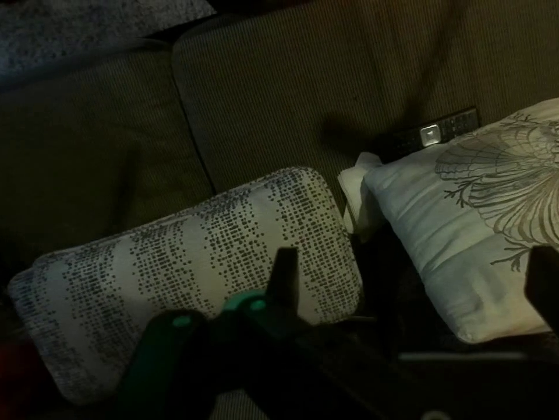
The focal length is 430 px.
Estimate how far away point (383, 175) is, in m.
0.758
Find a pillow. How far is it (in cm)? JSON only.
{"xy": [90, 293], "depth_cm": 68.7}
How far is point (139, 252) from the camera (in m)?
0.690
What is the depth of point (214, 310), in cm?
68.6
